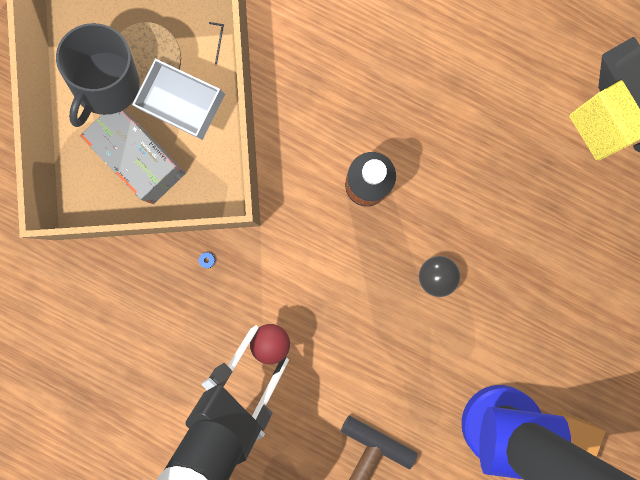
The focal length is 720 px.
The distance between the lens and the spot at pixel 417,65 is 41.4 inches.
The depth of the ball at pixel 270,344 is 35.8 inches.
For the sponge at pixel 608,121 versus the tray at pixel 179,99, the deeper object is the tray.
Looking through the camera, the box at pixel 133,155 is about 38.1 inches away.
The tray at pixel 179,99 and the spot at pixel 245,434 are 17.9 inches apart.
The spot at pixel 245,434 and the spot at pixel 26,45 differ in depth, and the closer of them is the spot at pixel 245,434.
